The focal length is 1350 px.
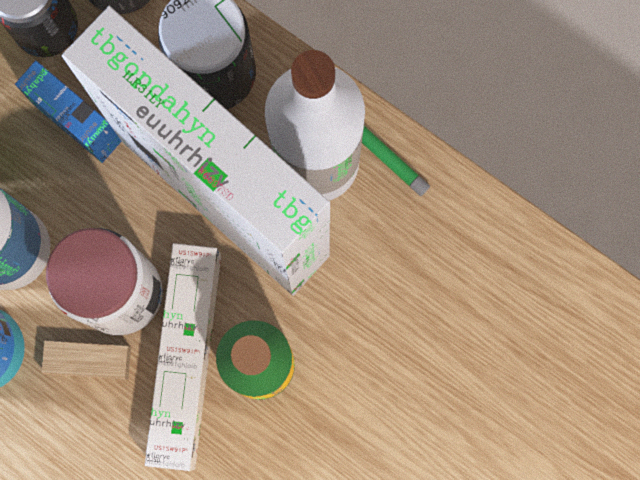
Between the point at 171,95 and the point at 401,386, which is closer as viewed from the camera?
the point at 171,95

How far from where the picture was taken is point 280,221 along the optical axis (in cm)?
91.4

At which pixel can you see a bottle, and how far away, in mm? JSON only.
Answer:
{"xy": [317, 122], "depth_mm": 980}

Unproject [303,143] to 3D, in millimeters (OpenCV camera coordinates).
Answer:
(-12, -72, 1004)

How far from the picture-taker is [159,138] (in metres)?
0.923

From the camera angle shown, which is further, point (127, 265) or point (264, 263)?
point (264, 263)

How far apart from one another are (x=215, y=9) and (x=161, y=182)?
0.188 metres

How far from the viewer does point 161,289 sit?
118.1 cm

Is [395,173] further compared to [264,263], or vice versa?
[395,173]

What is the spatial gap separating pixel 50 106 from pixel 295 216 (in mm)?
326

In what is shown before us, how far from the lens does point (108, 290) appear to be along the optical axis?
1.040 m

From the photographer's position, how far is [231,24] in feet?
3.567

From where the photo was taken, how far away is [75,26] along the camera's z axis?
3.979 ft

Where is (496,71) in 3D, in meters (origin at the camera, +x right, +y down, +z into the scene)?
(0.252, -0.240, 1.927)

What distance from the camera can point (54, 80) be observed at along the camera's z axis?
114.6 cm

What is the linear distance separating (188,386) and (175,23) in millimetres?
301

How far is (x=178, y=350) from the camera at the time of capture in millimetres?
1140

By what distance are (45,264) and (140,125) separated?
1.028ft
